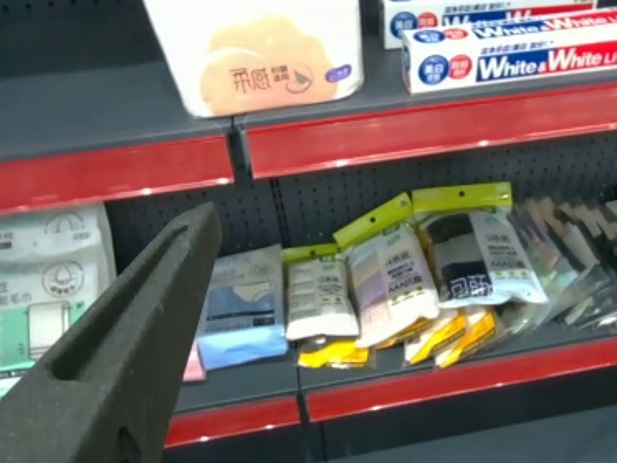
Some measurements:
Tell me how far into the scene the surface at (525, 133) sits, measured from the camera. Use cm. No need to be exact. Digits only. -> 45
distance from the surface at (546, 392) to the surface at (100, 133), in cm? No need to be exact. Digits only. -> 96
Please give distance of the surface at (133, 220) from the surface at (70, 32). Use cm. No need to be exact. Digits only. -> 32
